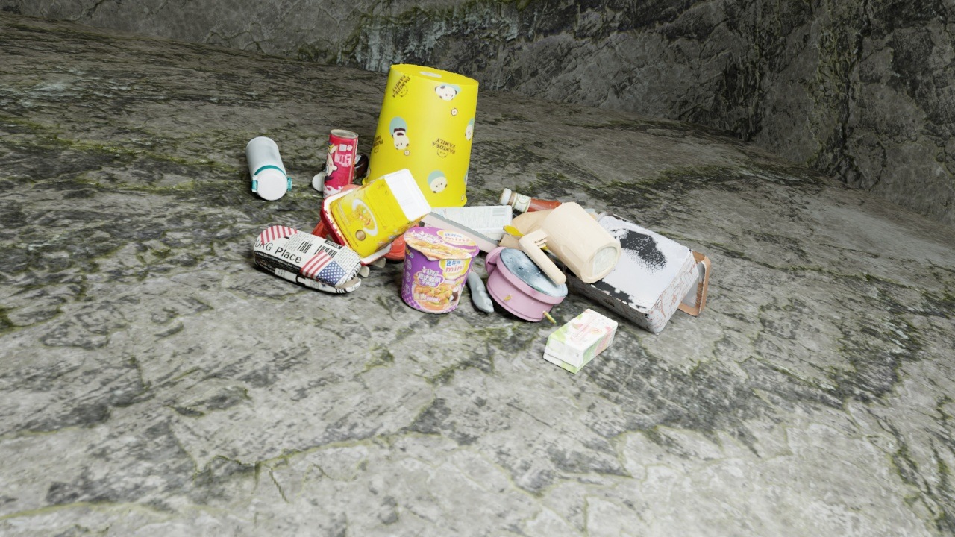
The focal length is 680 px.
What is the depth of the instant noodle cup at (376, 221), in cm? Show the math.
Opposite edges: (333, 237), (419, 188)
True span ≈ 14.7 cm
Apparent span = √((419 - 333)² + (237 - 188)²) = 99 px
Distance from the camera = focal length × true span / apparent span = 680 × 14.7 / 99 = 101.0 cm
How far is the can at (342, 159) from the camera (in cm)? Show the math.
Opposite edges: (343, 129), (334, 193)
True span ≈ 12.6 cm
Apparent span = √((343 - 334)² + (193 - 129)²) = 65 px
Distance from the camera = focal length × true span / apparent span = 680 × 12.6 / 65 = 131.8 cm
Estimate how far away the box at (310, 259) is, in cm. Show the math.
Opposite edges: (255, 240), (362, 278)
True span ≈ 16.2 cm
Apparent span = √((362 - 255)² + (278 - 240)²) = 114 px
Distance from the camera = focal length × true span / apparent span = 680 × 16.2 / 114 = 96.6 cm
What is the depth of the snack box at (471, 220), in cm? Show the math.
Opposite edges: (430, 212), (512, 212)
True span ≈ 14.8 cm
Apparent span = 512 - 430 = 82 px
Distance from the camera = focal length × true span / apparent span = 680 × 14.8 / 82 = 122.7 cm
